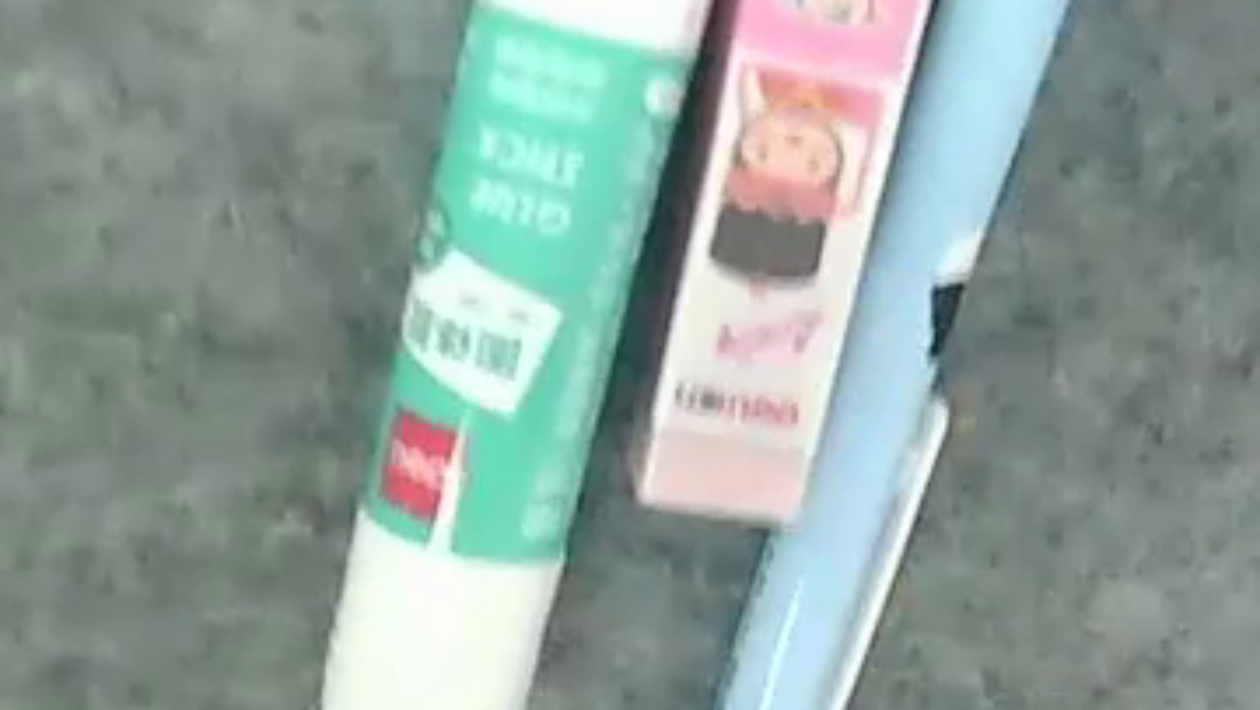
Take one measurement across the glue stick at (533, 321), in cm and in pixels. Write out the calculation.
True span ≈ 2.0 cm
Endpoints: (406, 294), (618, 340)
Apparent span = √((618 - 406)² + (340 - 294)²) = 217 px
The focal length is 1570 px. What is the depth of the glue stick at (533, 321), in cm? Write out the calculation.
Depth = focal length × true span / apparent span = 1570 × 2.0 / 217 = 14.5 cm
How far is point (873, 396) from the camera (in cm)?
15.2
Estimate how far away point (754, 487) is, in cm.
15.2
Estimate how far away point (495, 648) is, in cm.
15.3
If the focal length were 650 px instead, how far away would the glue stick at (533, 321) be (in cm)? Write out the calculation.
Depth = focal length × true span / apparent span = 650 × 2.0 / 217 = 6.0 cm
